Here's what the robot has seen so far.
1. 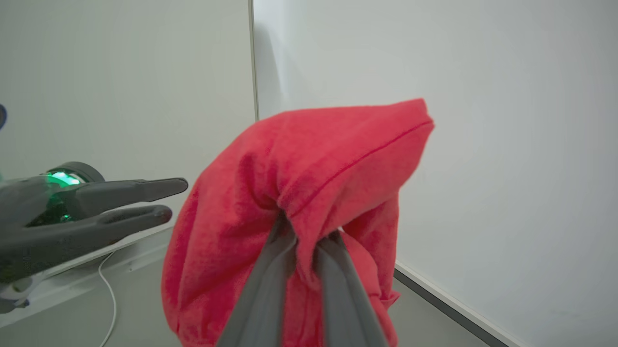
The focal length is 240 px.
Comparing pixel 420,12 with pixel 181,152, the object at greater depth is pixel 181,152.
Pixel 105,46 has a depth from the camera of 0.521 metres.
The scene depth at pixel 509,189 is 0.461 metres.
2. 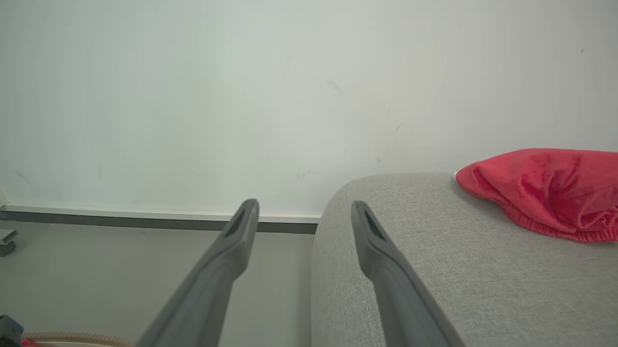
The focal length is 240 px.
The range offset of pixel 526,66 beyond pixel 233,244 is 0.400 metres.
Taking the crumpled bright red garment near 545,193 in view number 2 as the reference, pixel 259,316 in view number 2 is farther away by 0.308 metres.
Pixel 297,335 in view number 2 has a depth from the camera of 0.487 metres.
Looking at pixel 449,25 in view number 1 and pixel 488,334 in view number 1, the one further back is pixel 488,334 in view number 1.
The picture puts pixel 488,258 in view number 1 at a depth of 0.534 metres.
